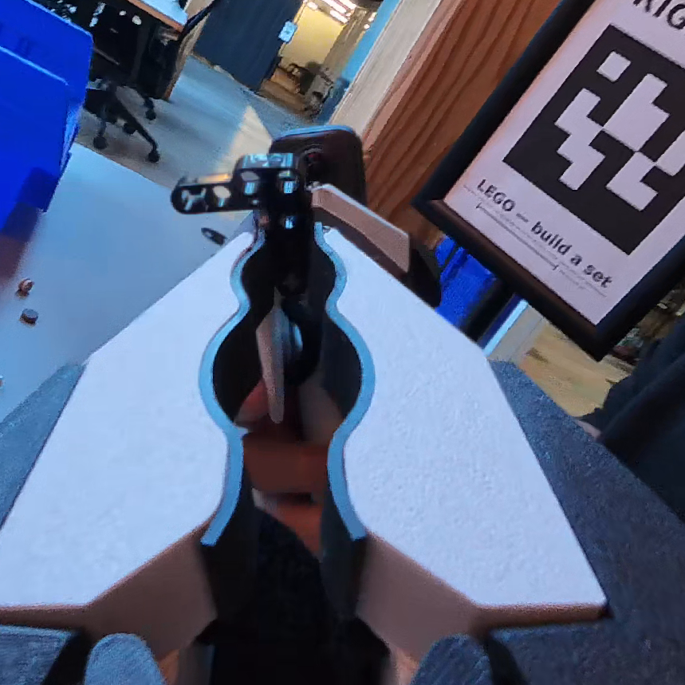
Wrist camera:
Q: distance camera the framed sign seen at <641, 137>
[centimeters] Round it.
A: ~59 cm.
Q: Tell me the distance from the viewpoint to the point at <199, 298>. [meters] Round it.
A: ~0.11 m.
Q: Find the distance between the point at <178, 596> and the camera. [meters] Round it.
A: ~0.07 m.
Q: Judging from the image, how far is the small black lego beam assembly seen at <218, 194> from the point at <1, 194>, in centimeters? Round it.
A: ~27 cm.
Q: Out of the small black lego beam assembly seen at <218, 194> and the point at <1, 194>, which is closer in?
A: The small black lego beam assembly seen at <218, 194>.
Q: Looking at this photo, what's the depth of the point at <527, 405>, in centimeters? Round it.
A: ~9 cm.
